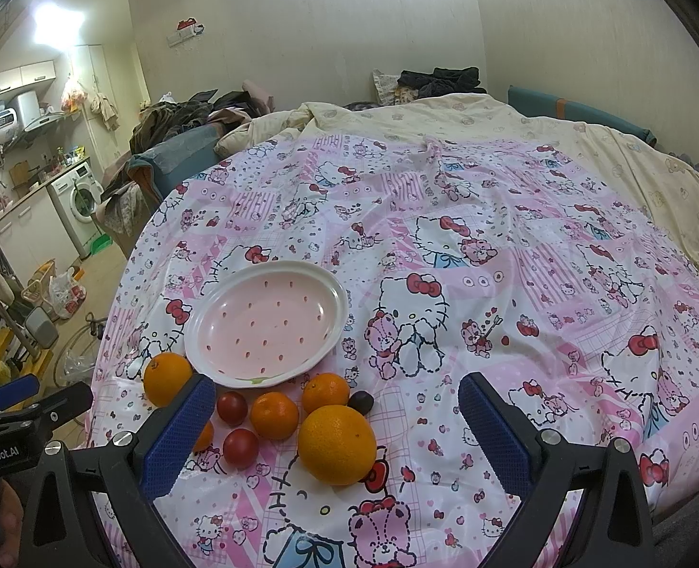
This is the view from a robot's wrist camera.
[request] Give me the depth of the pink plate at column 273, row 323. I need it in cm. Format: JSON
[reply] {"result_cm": 35}
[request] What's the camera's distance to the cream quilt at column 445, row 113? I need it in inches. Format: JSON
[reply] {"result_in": 43}
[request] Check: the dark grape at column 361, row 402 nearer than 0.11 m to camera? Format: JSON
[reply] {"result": false}
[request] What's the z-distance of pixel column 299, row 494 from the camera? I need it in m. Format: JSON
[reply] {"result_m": 0.18}
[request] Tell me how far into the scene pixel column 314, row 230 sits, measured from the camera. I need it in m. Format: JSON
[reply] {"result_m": 0.47}
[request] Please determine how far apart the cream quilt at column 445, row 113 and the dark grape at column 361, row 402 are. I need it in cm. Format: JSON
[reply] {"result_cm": 126}
